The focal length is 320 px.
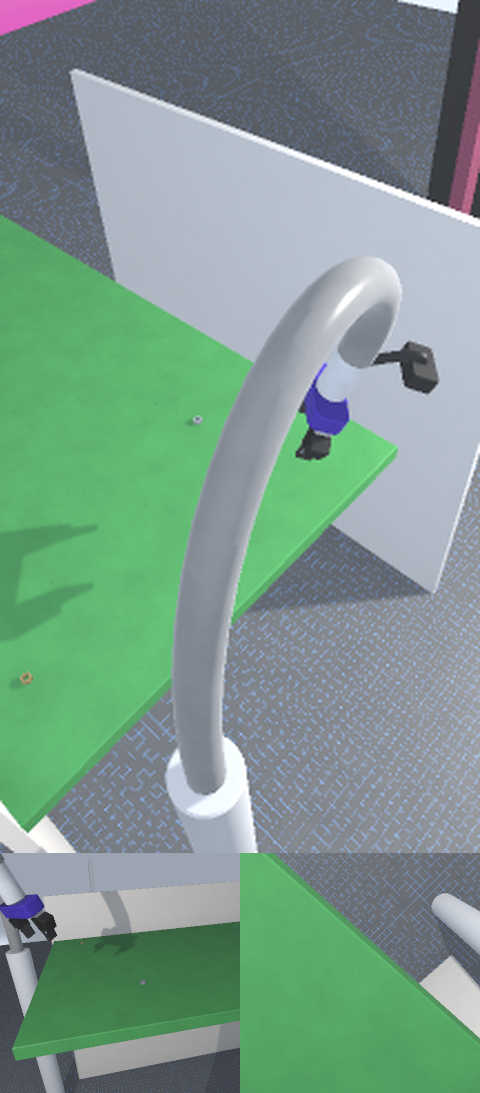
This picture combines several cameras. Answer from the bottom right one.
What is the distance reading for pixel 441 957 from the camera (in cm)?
129.5

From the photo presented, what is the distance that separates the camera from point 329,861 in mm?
1121

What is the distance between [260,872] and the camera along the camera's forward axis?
0.245m

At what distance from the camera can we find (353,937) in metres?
0.272

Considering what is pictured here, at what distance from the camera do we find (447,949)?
4.207ft

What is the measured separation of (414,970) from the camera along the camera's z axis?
4.305 feet

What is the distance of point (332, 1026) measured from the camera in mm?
307

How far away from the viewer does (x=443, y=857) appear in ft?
3.739

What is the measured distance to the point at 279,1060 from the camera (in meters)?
0.321
